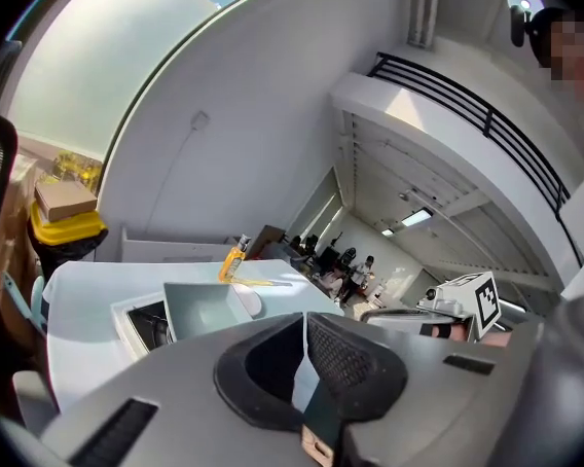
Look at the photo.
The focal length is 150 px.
Need the camera-distance difference: pixel column 230, row 171 minus the pan seen at column 197, row 308. Use centimetres. Format: JSON
=> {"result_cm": 88}
Under 77 cm from the camera, pixel column 259, row 220? Format: JSON
=> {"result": false}
Between pixel column 389, row 158 and pixel column 259, row 220, how far is it? Use centimetres. Format: JSON
=> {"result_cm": 213}
